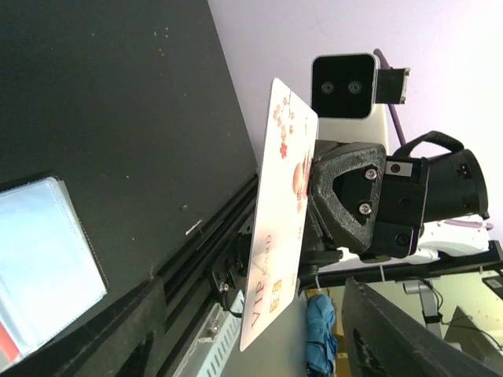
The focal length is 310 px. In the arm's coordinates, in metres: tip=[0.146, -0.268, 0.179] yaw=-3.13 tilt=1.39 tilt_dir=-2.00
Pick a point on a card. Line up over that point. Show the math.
Card: pixel (292, 122)
Going straight down, the gripper lands at: (252, 297)
Gap right in the image ~ -0.018 m (measured parallel to the ground, though from here the point appears right of the landing spot)
Gap up in the image ~ 0.052 m
Image right, in the arm's axes = (cos(yaw), sin(yaw)) = (cos(-3.13), sin(-3.13)) = (-1.000, -0.012)
Image up, in the arm's axes = (-sin(yaw), cos(yaw)) = (0.012, -1.000)
Move = gap right * image right + gap up * image up = -0.018 * (-1.000, -0.012) + 0.052 * (0.012, -1.000) = (0.019, -0.052) m
Goal = tip + move = (0.146, -0.268) + (0.019, -0.052) = (0.165, -0.320) m
Distance to move = sqrt(0.019**2 + (-0.052)**2) = 0.055 m
Lined up before the move (within 0.02 m)? 0.055 >= 0.02, so no
